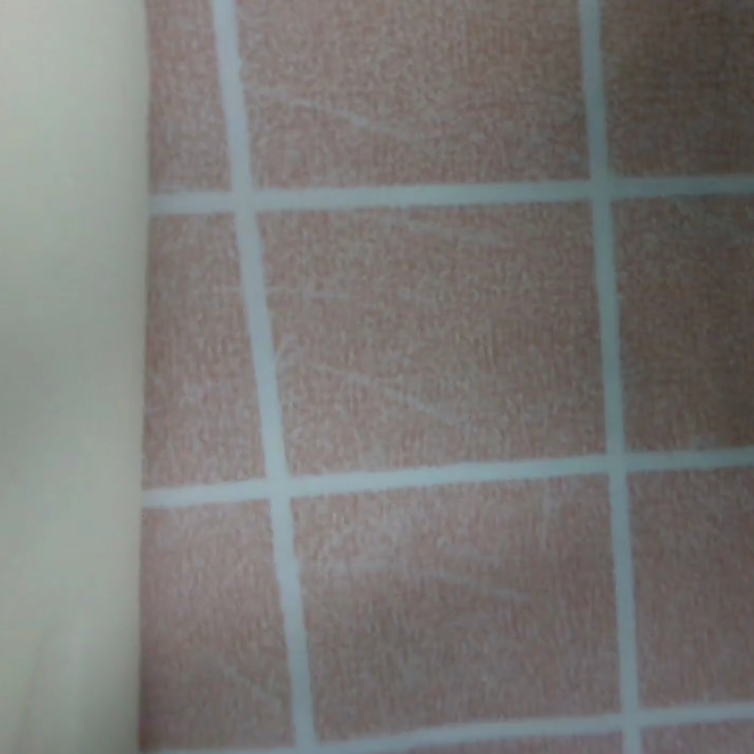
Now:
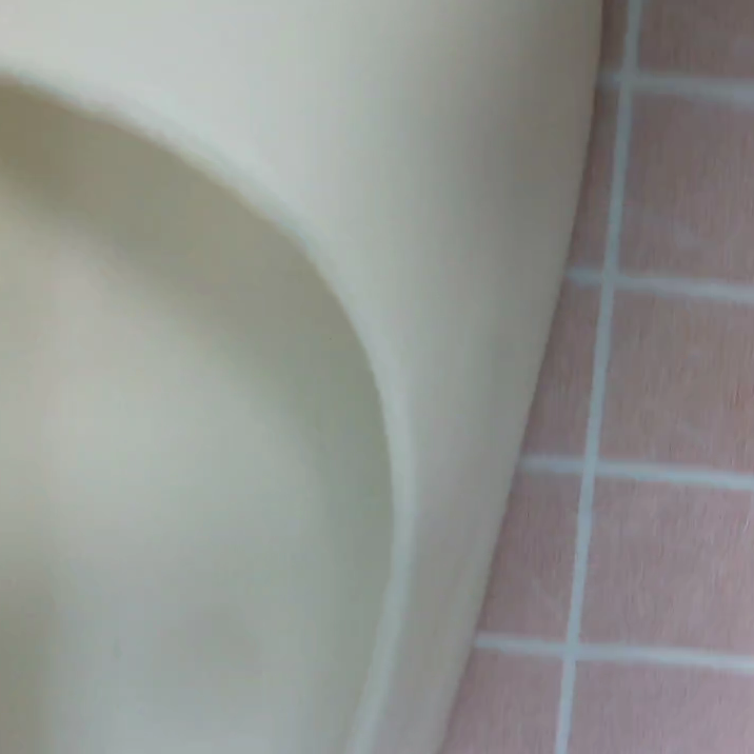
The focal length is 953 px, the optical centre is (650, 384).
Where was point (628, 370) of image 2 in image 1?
[312, 332]
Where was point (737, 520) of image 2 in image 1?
[530, 528]
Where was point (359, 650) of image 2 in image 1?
out of view
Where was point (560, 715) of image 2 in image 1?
out of view
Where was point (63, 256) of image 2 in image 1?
out of view
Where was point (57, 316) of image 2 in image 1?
out of view
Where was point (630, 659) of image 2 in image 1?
[410, 748]
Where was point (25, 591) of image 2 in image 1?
out of view
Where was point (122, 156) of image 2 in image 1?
out of view
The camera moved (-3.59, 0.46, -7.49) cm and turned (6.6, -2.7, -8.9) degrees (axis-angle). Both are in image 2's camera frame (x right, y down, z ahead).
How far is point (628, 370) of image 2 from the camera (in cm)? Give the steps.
In image 1: (312, 332)
Lens distortion: small
With the camera's turn undone = (312, 332) rotated by (-6.6, 2.7, 8.9) degrees = (366, 394)
Parallax in x = 366 - 628 = -262 px
Pixels from centre = 366 - 650 = -284 px
Depth = (focal length * move right - pixels from centre * move ahead) / parallax = (953 * (-3.59) - (-284) * (-7.49)) / (-262) = (-3421.27 - 2127.16) / (-262) = -5548.43 / (-262) = 21.2 cm
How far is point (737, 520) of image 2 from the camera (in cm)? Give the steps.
In image 1: (530, 528)
Lens distortion: small
With the camera's turn undone = (530, 528) rotated by (-6.6, 2.7, 8.9) degrees = (543, 624)
Parallax in x = 543 - 737 = -194 px
Pixels from centre = 543 - 650 = -107 px
Depth = (focal length * move right - pixels from centre * move ahead) / parallax = (953 * (-3.59) - (-107) * (-7.49)) / (-194) = (-3421.27 - 801.43) / (-194) = -4222.7 / (-194) = 21.8 cm
